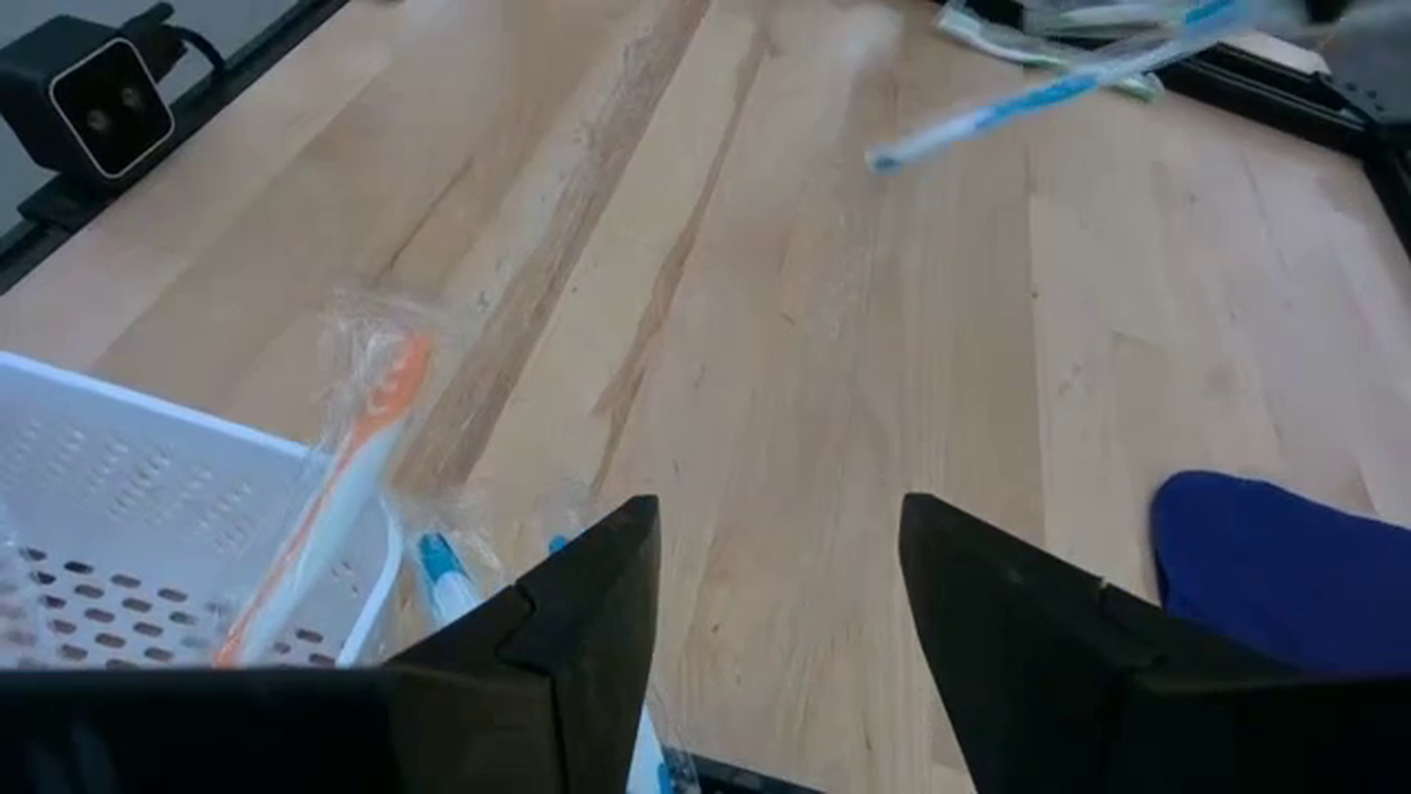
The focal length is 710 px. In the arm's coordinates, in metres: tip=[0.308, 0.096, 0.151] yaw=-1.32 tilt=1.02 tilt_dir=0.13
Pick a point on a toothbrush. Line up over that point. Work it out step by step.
Toothbrush: at (331, 514)
Spot straight below the gripper: (651, 737)
Gap right in the image ≈ -0.085 m
Gap up in the image ≈ 0.024 m
Image right, in the arm's axes = (cos(yaw), sin(yaw)) = (cos(-1.32), sin(-1.32)) = (0.248, -0.969)
Image up, in the arm's axes = (-sin(yaw), cos(yaw)) = (0.969, 0.248)
Move = gap right · image right + gap up · image up = -0.085 · (0.248, -0.969) + 0.024 · (0.969, 0.248) = (0.002, 0.088) m
Goal = tip + move = (0.308, 0.096) + (0.002, 0.088) = (0.310, 0.184) m
Length of the move = √(0.002² + 0.088²) = 0.088 m
Lined up before the move (within 0.02 m)? 0.088 ≥ 0.02, so no
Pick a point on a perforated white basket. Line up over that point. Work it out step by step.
Perforated white basket: at (144, 486)
Spot straight below the gripper: (651, 737)
Gap right in the image ≈ -0.147 m
Gap up in the image ≈ 0.044 m
Image right, in the arm's axes = (cos(yaw), sin(yaw)) = (cos(-1.32), sin(-1.32)) = (0.248, -0.969)
Image up, in the arm's axes = (-sin(yaw), cos(yaw)) = (0.969, 0.248)
Move = gap right · image right + gap up · image up = -0.147 · (0.248, -0.969) + 0.044 · (0.969, 0.248) = (0.006, 0.153) m
Goal = tip + move = (0.308, 0.096) + (0.006, 0.153) = (0.314, 0.249) m
Length of the move = √(0.006² + 0.153²) = 0.153 m
Lined up before the move (within 0.02 m)? 0.153 ≥ 0.02, so no
